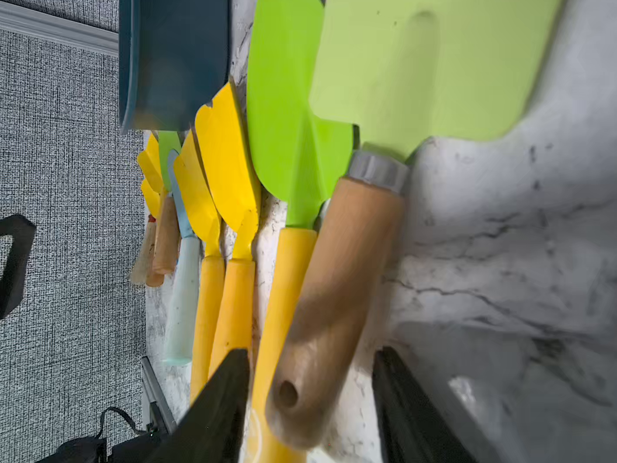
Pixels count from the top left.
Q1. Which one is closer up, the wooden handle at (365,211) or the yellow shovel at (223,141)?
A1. Pretty sure it's the wooden handle.

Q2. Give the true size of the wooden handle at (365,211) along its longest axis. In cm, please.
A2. Best guess, 7.7 centimetres.

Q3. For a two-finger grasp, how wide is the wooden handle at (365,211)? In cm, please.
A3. Around 2.1 centimetres across.

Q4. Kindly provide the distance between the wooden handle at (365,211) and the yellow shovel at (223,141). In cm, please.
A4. It's about 13.4 centimetres.

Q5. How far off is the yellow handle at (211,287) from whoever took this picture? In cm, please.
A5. Approximately 22.6 centimetres.

